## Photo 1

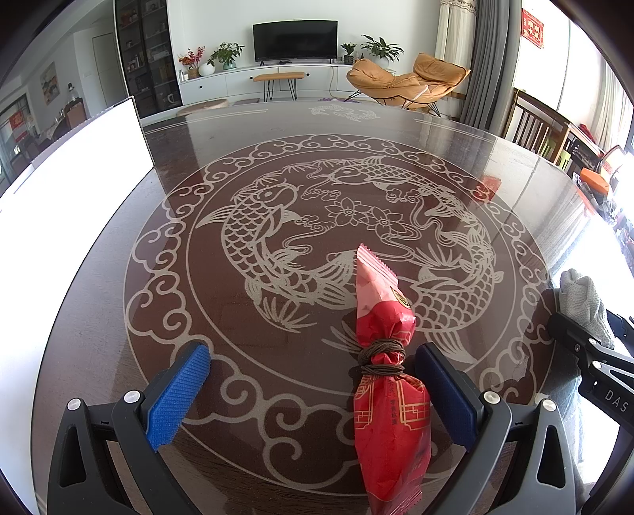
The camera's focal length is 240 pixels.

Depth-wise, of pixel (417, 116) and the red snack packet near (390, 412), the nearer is the red snack packet near (390, 412).
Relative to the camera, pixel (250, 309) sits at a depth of 12.7cm.
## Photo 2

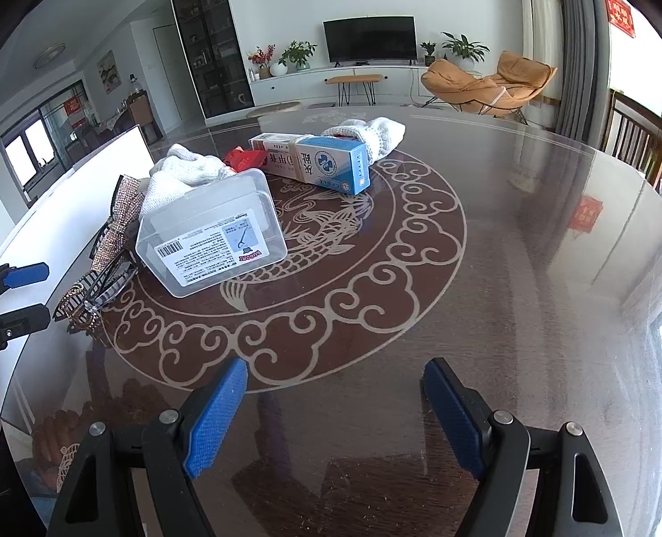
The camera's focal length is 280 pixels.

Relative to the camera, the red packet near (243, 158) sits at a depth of 24.7cm.
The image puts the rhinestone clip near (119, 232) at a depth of 18.3cm.
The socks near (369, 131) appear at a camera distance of 23.1cm.
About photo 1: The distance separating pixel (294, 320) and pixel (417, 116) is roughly 43.4cm.
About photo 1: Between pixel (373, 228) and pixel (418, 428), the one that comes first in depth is pixel (418, 428).
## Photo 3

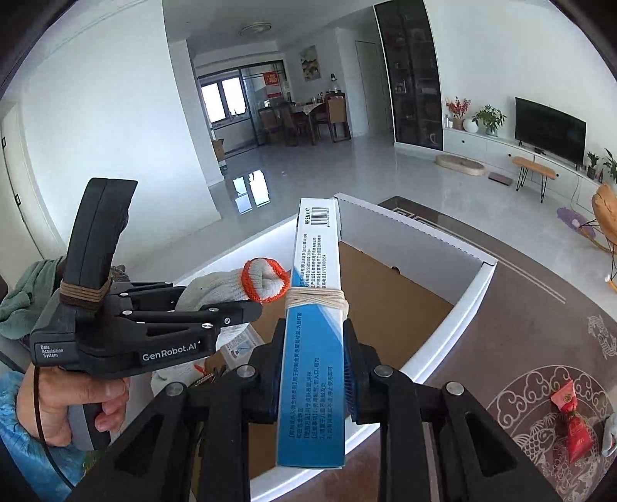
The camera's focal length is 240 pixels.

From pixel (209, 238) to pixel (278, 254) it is 161.2cm.
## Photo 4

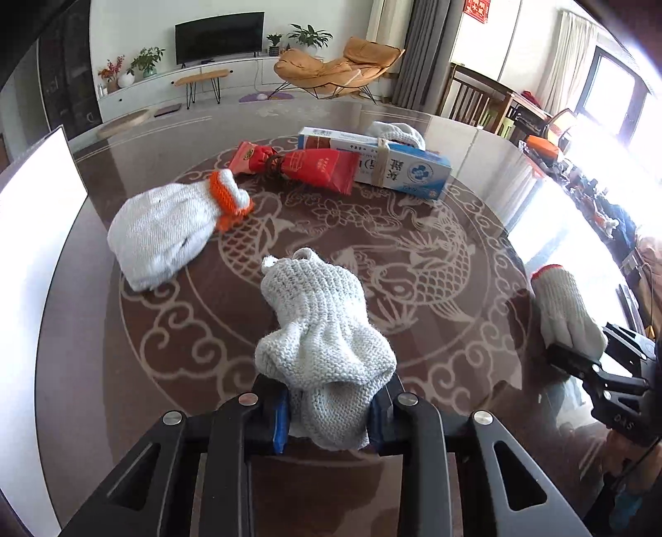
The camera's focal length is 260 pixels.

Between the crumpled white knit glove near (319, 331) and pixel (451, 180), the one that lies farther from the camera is pixel (451, 180).
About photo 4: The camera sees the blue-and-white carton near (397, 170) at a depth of 21.1cm.
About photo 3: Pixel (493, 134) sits 172.9cm from the camera.
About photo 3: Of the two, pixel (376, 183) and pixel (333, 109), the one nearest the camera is pixel (376, 183).
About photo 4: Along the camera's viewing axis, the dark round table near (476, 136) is 45.1cm out.
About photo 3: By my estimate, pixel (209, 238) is 178.9cm from the camera.
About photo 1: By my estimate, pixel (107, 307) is 12.4cm from the camera.
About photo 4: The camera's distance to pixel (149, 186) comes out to 21.1cm.
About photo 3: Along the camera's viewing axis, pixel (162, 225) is 161.8cm out.
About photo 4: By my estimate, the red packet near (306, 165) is 20.0cm from the camera.
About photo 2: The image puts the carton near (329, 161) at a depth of 20.8cm.
